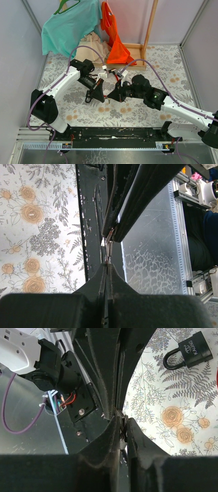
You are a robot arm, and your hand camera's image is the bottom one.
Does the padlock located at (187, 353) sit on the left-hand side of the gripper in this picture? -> no
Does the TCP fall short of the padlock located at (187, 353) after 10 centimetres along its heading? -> yes
